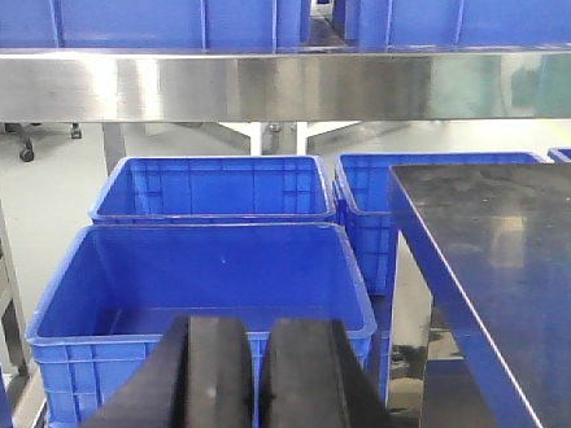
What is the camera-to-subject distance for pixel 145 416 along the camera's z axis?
8.3 cm

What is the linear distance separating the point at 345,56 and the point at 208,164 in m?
0.786

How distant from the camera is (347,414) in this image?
0.088 metres

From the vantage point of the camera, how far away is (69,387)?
0.744m

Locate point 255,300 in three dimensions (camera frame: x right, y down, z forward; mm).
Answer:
(-50, 143, 1066)

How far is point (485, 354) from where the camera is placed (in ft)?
1.183

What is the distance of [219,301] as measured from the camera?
3.472 feet

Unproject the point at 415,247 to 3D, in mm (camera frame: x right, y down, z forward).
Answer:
(98, 25, 496)

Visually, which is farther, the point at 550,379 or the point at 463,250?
the point at 463,250

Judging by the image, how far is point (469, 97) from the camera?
1.852 feet

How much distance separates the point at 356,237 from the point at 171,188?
432mm

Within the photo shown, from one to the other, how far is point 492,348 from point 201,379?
28.5 centimetres

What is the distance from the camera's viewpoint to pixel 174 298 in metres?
1.045

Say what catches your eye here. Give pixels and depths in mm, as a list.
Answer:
- shelf rail (226, 82): 543 mm

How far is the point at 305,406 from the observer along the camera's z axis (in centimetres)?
9.0

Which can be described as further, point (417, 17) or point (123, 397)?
point (417, 17)

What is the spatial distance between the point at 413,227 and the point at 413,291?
5.20 inches

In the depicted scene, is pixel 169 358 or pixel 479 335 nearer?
pixel 169 358
